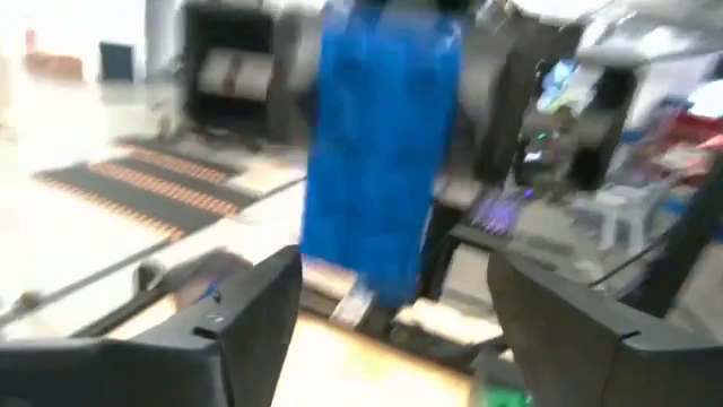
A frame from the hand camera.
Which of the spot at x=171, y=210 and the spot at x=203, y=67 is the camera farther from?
the spot at x=171, y=210

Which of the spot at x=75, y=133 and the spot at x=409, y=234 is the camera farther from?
the spot at x=75, y=133

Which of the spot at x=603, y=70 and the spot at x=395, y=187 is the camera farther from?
the spot at x=603, y=70

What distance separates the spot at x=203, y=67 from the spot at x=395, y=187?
about 112 millimetres

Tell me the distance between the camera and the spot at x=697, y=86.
about 3788 millimetres

